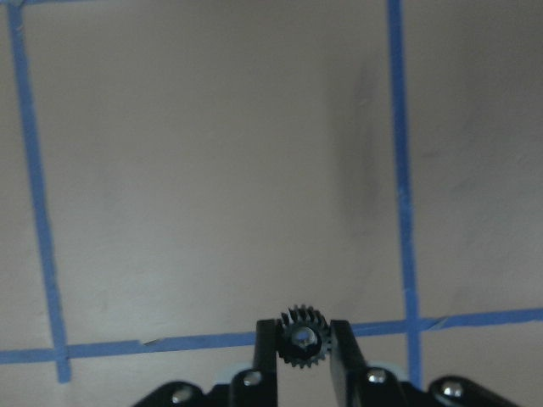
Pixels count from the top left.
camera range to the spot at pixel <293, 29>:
0.26 metres
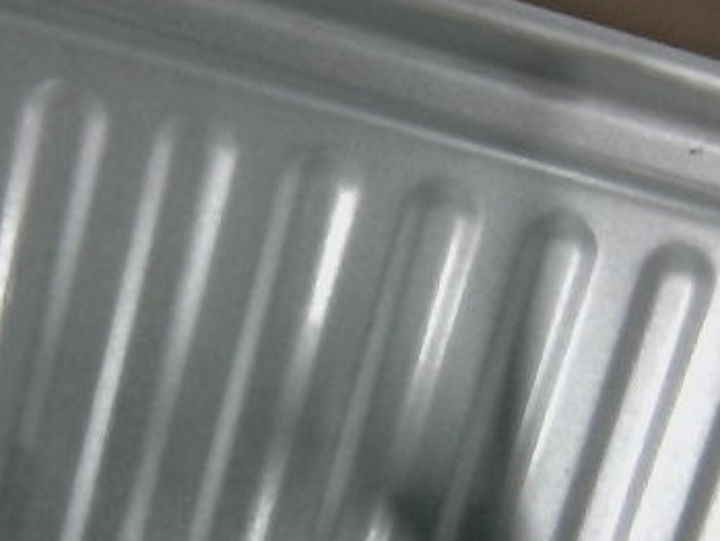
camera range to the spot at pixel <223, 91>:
0.15 metres
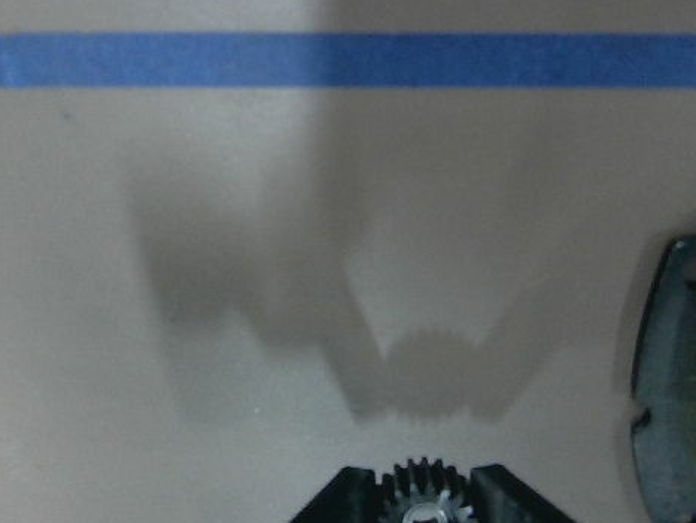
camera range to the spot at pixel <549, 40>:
0.12 metres
